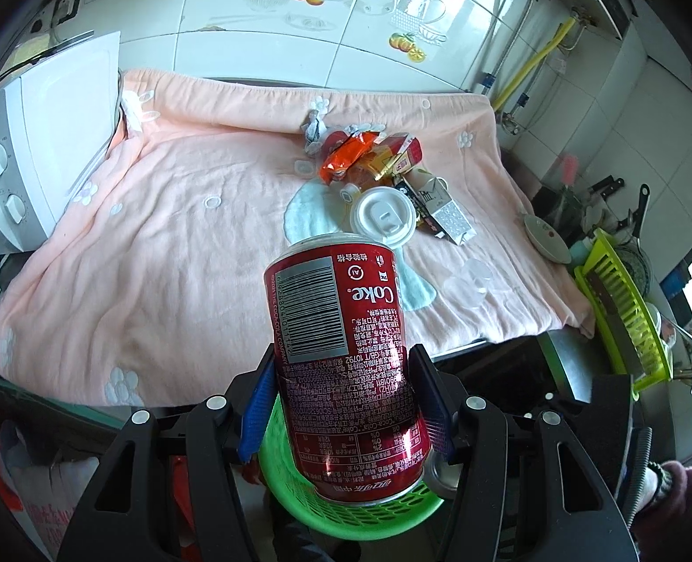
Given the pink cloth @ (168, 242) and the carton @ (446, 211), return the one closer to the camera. The pink cloth.
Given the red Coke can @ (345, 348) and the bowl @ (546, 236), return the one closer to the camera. The red Coke can.
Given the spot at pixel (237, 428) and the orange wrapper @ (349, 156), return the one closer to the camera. The spot at pixel (237, 428).
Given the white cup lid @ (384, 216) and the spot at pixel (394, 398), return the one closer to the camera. The spot at pixel (394, 398).
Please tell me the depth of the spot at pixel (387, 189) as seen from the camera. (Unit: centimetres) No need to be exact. 36 centimetres.
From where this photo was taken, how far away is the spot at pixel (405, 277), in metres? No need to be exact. 0.36 metres.
